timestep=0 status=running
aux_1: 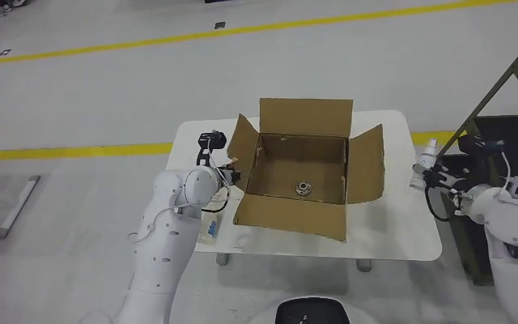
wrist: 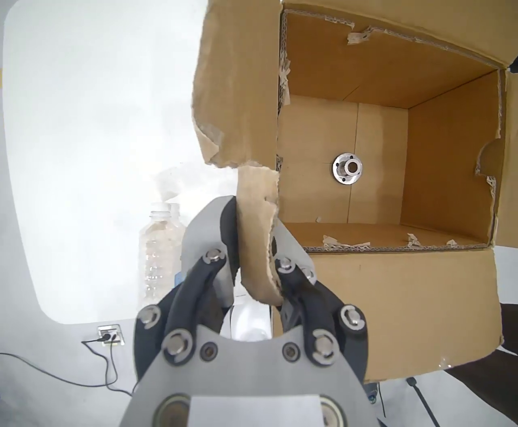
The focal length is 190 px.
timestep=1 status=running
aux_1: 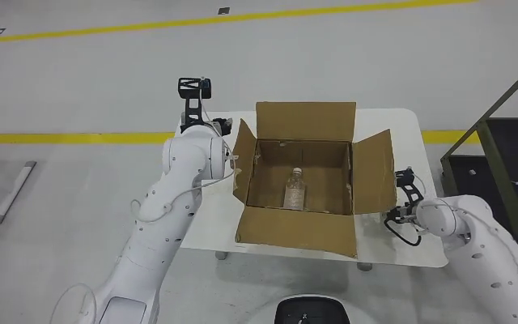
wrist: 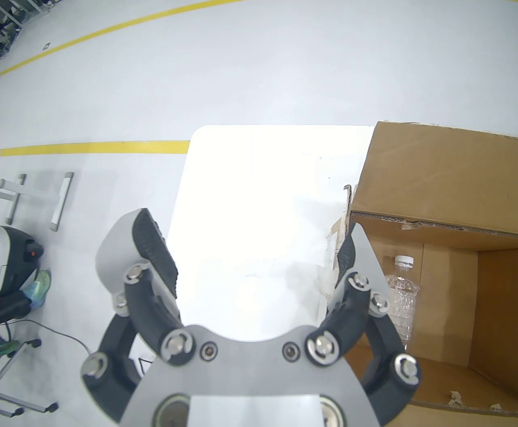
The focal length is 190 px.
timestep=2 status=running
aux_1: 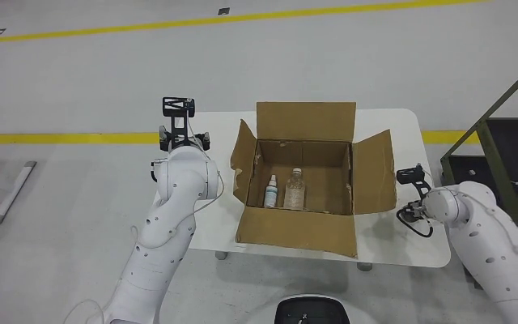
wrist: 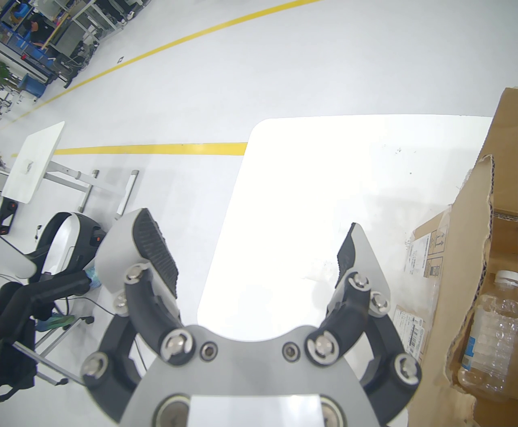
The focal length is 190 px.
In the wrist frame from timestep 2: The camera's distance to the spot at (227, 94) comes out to 158 cm.
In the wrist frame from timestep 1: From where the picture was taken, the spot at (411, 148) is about 21 cm away.
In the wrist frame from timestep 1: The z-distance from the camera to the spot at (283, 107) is 124 cm.
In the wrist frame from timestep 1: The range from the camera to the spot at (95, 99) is 165 cm.
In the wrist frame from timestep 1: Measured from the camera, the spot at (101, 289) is 121 cm away.
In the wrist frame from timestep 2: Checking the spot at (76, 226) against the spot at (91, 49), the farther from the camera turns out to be the spot at (91, 49).
